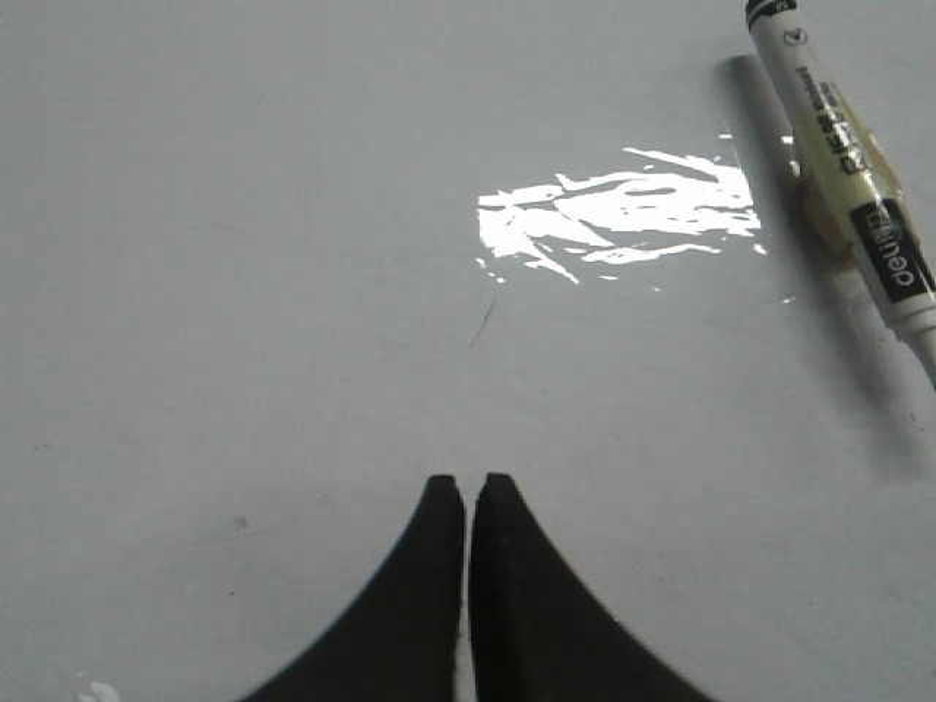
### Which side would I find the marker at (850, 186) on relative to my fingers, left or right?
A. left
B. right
B. right

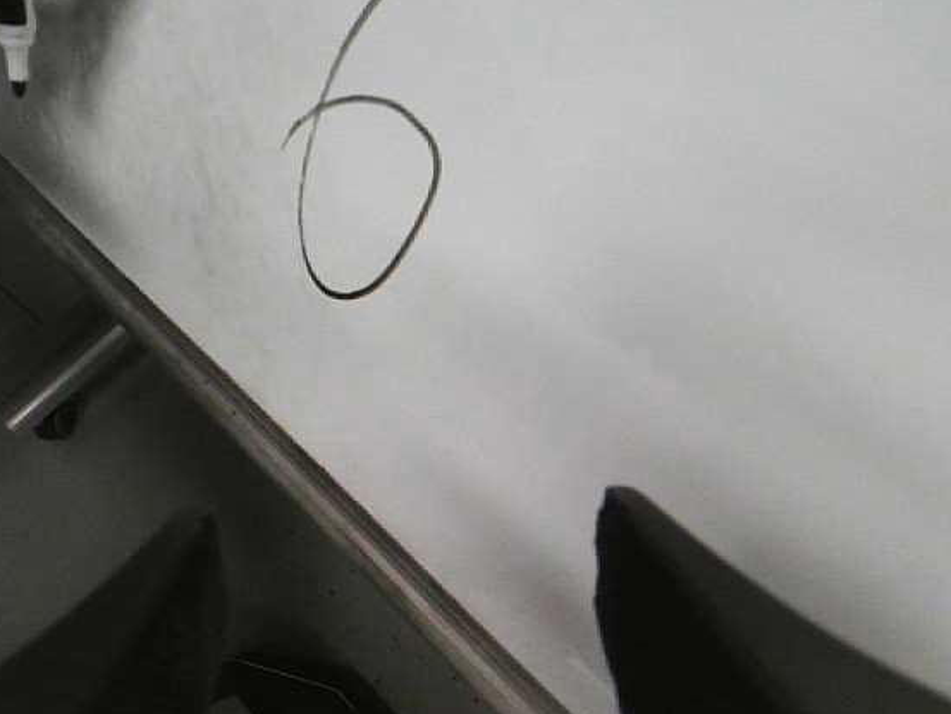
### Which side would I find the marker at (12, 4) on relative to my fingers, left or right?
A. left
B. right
A. left

